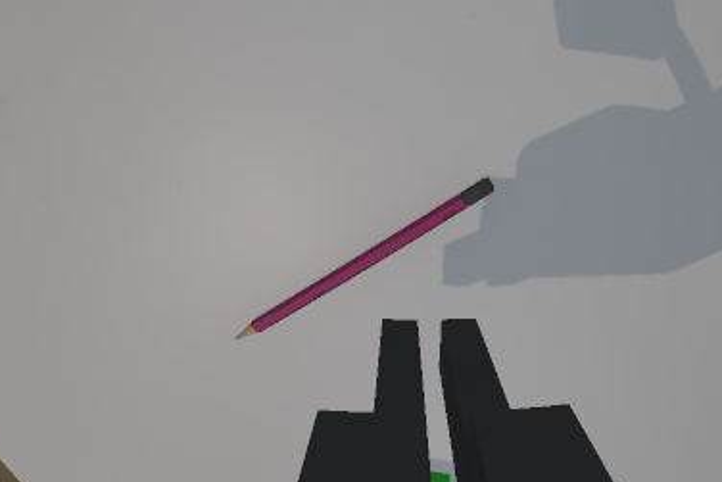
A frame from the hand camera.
How far in front of the tool tip does the pencil seen at (x=371, y=256) sit along the approach axis, ignoring sideways offset?
=> approximately 47 mm
Looking at the wrist camera feed, what's the up/down separation between the pencil seen at (x=371, y=256) and the gripper's pointing line?
=> 16 mm up
How should the TCP move, along its own three axes, to reach the spot at (x=544, y=89)?
=> 53 mm right, then 89 mm up, then 52 mm forward
Suppose you drive the end effector forward by 29 mm. Would you still come up short of the spot at (x=494, y=139)?
=> yes
As the gripper's camera sees it, which way, up or down, to aim at the spot at (x=494, y=139)?
=> up
What is the lateral distance, with direction, from the gripper tips to the pencil seen at (x=371, y=256)?
=> 22 mm left
